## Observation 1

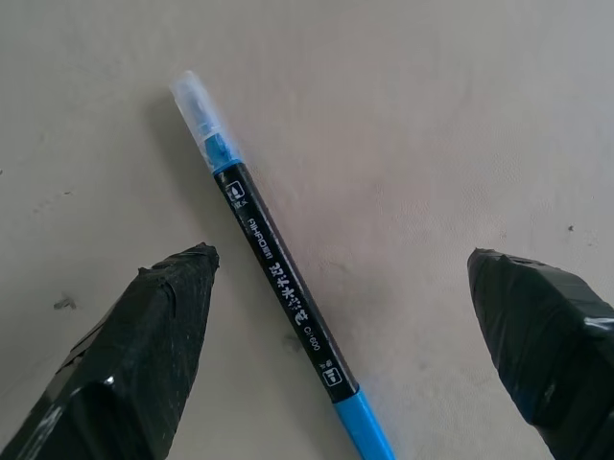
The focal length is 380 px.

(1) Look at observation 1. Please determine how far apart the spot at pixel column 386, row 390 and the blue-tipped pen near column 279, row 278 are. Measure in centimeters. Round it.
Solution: 5
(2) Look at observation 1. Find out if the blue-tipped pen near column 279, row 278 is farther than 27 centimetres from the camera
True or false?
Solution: False.
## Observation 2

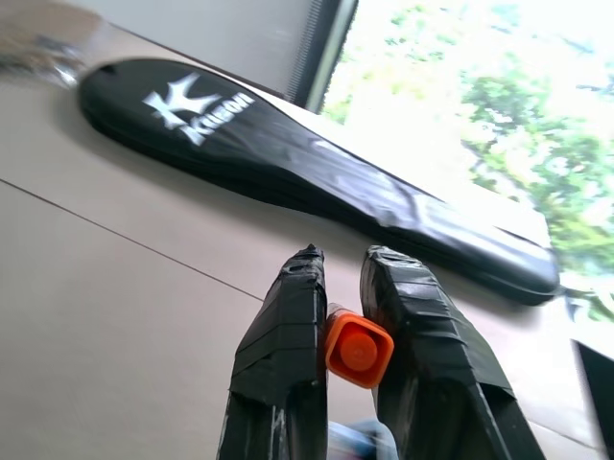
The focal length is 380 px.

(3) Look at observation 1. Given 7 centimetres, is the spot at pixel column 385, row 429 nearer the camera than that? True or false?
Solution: False.
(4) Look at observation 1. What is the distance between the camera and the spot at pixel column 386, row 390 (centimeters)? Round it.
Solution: 12
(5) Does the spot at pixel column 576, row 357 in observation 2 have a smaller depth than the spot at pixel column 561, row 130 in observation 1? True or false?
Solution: False.
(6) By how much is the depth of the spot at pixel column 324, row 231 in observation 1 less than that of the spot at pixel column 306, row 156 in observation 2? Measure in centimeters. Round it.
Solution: 33
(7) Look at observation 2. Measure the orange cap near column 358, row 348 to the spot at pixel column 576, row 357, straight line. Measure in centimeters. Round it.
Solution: 46
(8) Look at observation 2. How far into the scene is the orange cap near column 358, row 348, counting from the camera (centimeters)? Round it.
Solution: 6
